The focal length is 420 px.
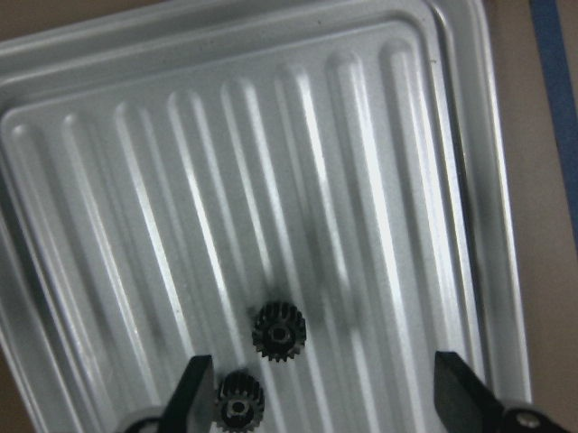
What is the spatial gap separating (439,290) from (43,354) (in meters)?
0.167

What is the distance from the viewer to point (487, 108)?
0.157 meters

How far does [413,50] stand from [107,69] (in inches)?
4.41

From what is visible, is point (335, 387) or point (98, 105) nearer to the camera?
point (98, 105)

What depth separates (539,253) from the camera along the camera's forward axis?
6.84 inches

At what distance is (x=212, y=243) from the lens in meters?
0.167

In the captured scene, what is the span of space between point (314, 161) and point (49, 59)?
0.340 ft

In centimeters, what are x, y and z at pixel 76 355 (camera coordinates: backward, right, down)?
(-17.6, -9.0, 5.8)

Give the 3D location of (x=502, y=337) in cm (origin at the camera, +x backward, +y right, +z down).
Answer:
(-17.6, 8.9, 5.1)

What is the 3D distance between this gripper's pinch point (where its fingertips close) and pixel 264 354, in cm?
2.4

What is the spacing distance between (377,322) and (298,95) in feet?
0.321

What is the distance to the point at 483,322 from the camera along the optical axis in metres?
0.177

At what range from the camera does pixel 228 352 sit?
17.7 cm

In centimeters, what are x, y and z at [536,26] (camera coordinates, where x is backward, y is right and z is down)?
(-15.6, 9.1, -7.1)

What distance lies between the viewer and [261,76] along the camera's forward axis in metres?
0.155

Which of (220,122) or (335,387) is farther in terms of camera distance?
(335,387)

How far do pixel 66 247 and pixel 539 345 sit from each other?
0.666ft

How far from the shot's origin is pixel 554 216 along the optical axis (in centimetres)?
17.1

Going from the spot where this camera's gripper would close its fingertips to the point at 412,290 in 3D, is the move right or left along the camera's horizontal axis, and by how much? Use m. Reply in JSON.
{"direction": "right", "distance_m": 0.038}

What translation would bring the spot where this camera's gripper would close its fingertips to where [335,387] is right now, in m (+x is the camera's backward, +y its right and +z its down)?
(-0.022, 0.008, 0.016)

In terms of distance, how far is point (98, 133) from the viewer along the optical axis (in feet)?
0.517

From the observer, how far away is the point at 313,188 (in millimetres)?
164

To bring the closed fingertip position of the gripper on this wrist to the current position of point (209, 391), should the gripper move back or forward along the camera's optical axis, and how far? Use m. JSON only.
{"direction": "back", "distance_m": 0.020}

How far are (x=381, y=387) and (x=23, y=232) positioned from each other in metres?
0.160
